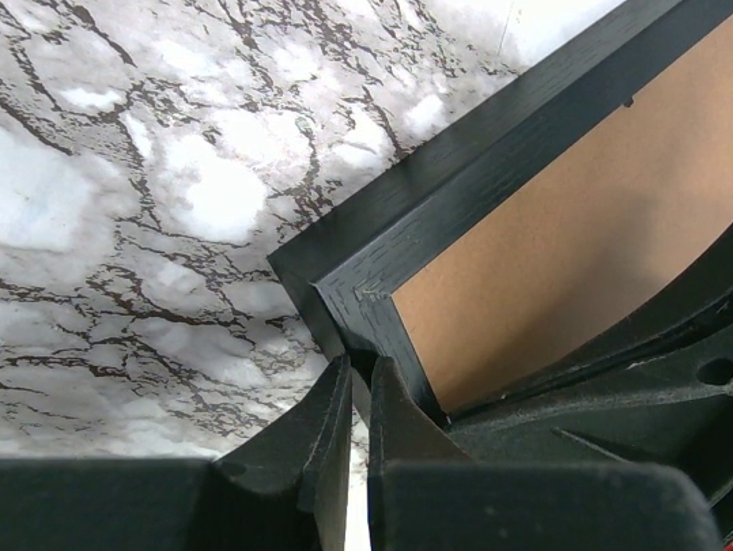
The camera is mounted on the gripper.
For this image, determine the depth of the spot at pixel (524, 252).
a) 0.091 meters b) 0.047 meters c) 0.349 meters d) 0.179 meters
d) 0.179 meters

For this image, determine the depth of the spot at pixel (710, 495).
a) 0.078 meters b) 0.280 meters c) 0.148 meters
c) 0.148 meters

For this image, determine the depth of the spot at pixel (133, 230).
a) 0.026 meters b) 0.058 meters c) 0.127 meters
c) 0.127 meters

For this image, determine the depth of the spot at pixel (691, 468).
a) 0.154 meters b) 0.091 meters
a) 0.154 meters

For this image, determine the depth of the spot at pixel (346, 272).
a) 0.477 meters b) 0.133 meters c) 0.252 meters
b) 0.133 meters

